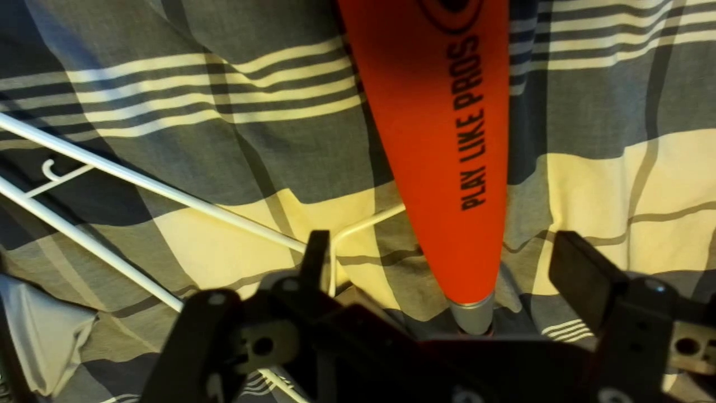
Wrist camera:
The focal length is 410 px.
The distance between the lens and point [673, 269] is 36 cm.
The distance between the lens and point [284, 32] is 21 cm.
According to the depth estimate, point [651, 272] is 36 cm from the camera.
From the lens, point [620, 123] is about 26 cm away.
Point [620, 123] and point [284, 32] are 21 cm apart.
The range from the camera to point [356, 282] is 34 cm.
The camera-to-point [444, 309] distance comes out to 37 cm.
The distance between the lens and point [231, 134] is 24 cm.
